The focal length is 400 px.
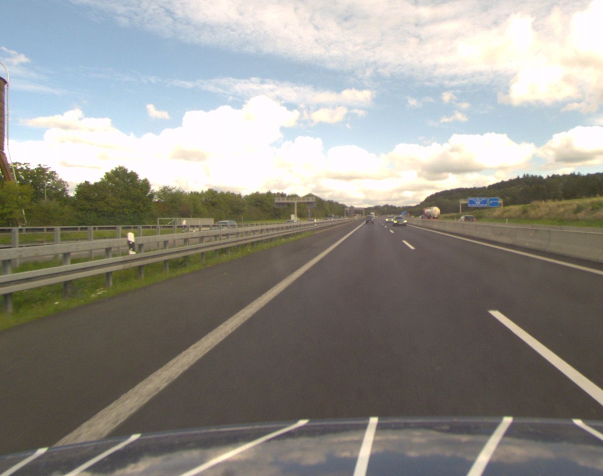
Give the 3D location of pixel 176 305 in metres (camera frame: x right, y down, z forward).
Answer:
(-2.36, 1.34, 8.65)

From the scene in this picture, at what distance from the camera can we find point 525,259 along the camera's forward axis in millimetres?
12136

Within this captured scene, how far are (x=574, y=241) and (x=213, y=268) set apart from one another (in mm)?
12262

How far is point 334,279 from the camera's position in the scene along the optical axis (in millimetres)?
10703

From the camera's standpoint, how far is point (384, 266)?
1258 cm

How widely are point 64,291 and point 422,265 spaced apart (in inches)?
359

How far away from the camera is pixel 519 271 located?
989 cm

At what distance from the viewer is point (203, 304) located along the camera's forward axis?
28.0 feet

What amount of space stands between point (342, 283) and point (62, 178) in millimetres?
70641

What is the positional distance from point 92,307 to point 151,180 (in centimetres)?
7998

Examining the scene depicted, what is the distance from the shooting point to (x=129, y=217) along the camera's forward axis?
263 feet

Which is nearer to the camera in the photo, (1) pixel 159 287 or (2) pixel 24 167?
(1) pixel 159 287

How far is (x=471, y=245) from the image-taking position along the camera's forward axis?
1824cm

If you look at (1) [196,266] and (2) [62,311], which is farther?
(1) [196,266]

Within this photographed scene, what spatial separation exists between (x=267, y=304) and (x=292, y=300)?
1.78ft

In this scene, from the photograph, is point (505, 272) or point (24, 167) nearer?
point (505, 272)

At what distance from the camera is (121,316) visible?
7.92m

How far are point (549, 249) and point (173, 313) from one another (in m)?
12.5

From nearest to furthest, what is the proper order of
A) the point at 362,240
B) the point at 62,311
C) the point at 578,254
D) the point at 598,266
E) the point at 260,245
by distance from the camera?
the point at 62,311 < the point at 598,266 < the point at 578,254 < the point at 260,245 < the point at 362,240

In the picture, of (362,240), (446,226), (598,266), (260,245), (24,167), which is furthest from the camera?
(24,167)

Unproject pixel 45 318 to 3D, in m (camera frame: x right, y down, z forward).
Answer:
(-4.28, 1.36, 7.94)

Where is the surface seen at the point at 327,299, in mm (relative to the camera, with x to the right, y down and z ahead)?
(622, 1242, 8182)

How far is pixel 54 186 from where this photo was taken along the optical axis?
225 ft
